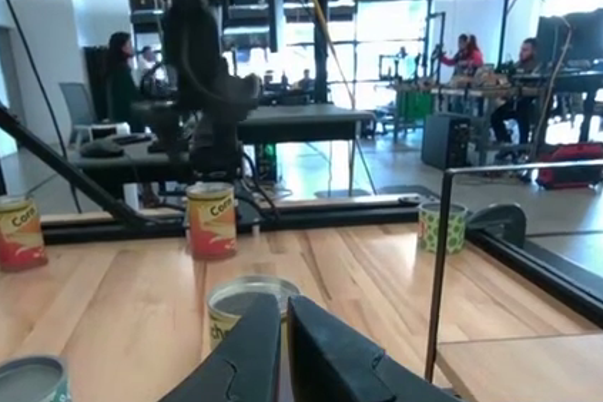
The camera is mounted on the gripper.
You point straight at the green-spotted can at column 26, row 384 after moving 6in to the left and 5in down.
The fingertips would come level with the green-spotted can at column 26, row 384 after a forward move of 6in.
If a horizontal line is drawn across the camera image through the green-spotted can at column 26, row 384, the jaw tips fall above it.
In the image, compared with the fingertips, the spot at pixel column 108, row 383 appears lower.
